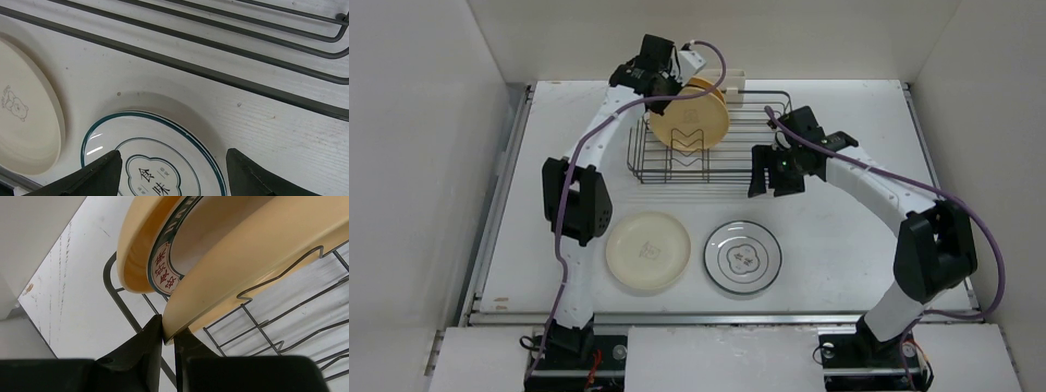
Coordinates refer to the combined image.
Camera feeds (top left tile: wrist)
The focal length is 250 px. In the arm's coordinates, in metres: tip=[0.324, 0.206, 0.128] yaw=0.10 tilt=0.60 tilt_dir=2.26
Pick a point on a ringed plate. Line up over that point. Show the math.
Ringed plate: pixel (162, 139)
Going straight down, the gripper lands at: (215, 104)
Error right in the image: about -0.052 m
Error up in the image: about -0.041 m
Image right, in the arm's axes = (cos(yaw), sin(yaw)) = (cos(0.10), sin(0.10)) = (0.995, 0.100)
Image up, in the arm's axes = (-sin(yaw), cos(yaw)) = (-0.100, 0.995)
Move = error right * image right + error up * image up = -0.052 * (0.995, 0.100) + (-0.041) * (-0.100, 0.995) = (-0.048, -0.046) m
New position = tip + move = (0.324, 0.206) + (-0.048, -0.046) = (0.276, 0.160) m
Distance to move = sqrt((-0.048)^2 + (-0.046)^2) = 0.066 m
Lined up to begin with (within 0.02 m)? 0.066 >= 0.02, so no
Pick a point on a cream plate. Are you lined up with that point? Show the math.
Cream plate: pixel (17, 114)
Going straight down, the gripper lands at: (215, 104)
Error right in the image: about -0.276 m
Error up in the image: about -0.042 m
Image right, in the arm's axes = (cos(yaw), sin(yaw)) = (cos(0.10), sin(0.10)) = (0.995, 0.100)
Image up, in the arm's axes = (-sin(yaw), cos(yaw)) = (-0.100, 0.995)
Move = error right * image right + error up * image up = -0.276 * (0.995, 0.100) + (-0.042) * (-0.100, 0.995) = (-0.270, -0.069) m
New position = tip + move = (0.324, 0.206) + (-0.270, -0.069) = (0.054, 0.137) m
Distance to move = sqrt((-0.270)^2 + (-0.069)^2) = 0.279 m
Lined up (within 0.02 m)? 0.279 >= 0.02, so no
